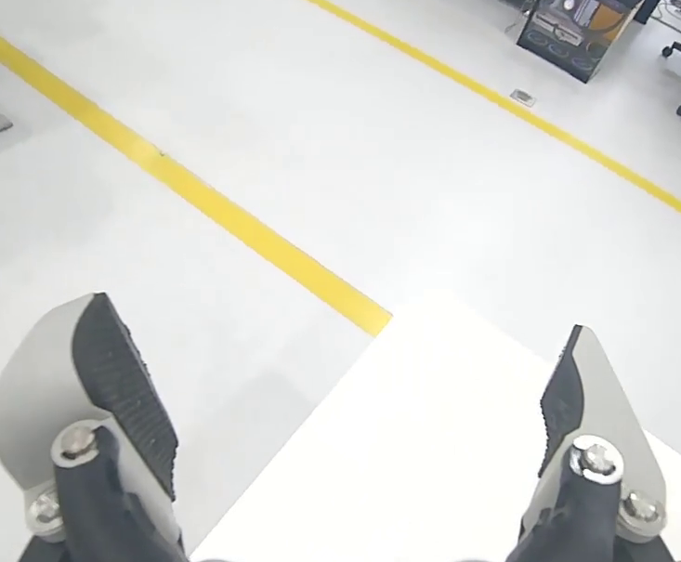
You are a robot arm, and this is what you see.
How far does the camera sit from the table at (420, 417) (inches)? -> I'd estimate 20 in.
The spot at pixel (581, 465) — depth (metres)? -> Close to 0.08 m.
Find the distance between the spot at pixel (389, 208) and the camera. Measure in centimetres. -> It's roughly 158 cm from the lens.
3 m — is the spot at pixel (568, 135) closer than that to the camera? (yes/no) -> Yes
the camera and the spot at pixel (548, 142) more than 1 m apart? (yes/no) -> Yes
